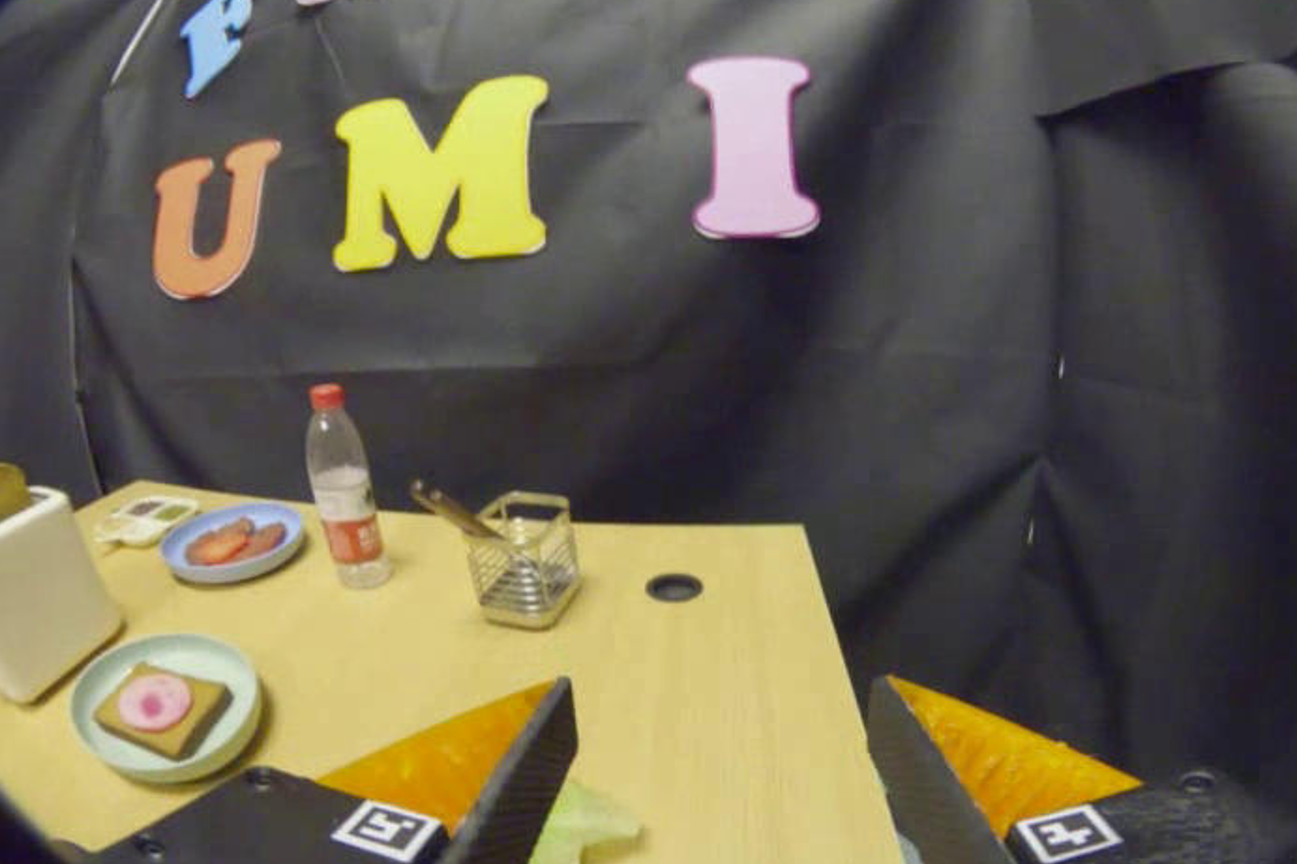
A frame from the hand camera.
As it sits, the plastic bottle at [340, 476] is 22.0 cm tall.
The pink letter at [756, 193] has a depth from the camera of 76.0 cm.
